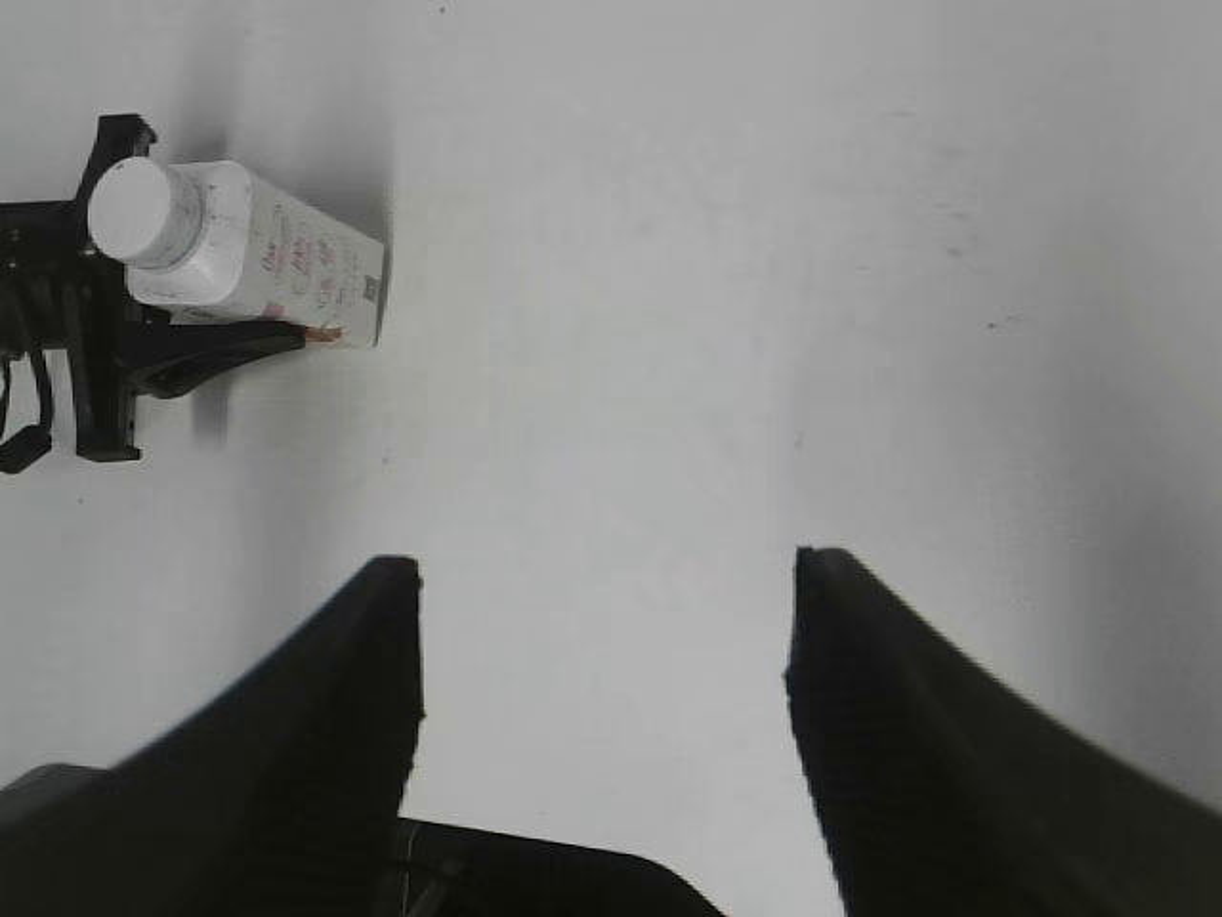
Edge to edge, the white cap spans four centimetres.
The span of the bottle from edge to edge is six centimetres.
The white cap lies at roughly thirty-four centimetres from the camera.
